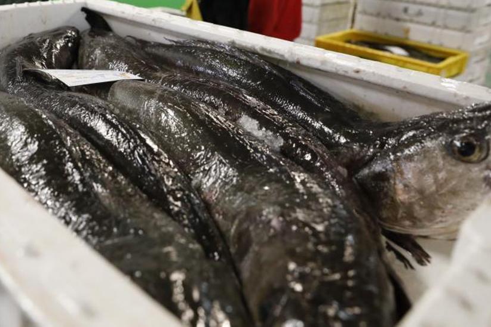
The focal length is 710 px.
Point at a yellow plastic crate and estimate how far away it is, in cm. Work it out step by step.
Position in the image: (386, 57)
Endpoints: (317, 37), (465, 65)
Apparent size = √((465 − 317)² + (65 − 37)²) = 151 px
True size ≈ 53.5 cm
Depth = focal length × true size / apparent size = 710 × 53.5 / 151 = 251.6 cm
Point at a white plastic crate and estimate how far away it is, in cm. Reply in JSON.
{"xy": [429, 33], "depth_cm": 288.6}
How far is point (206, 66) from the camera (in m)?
1.63
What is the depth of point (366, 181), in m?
1.25
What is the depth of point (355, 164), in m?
1.28
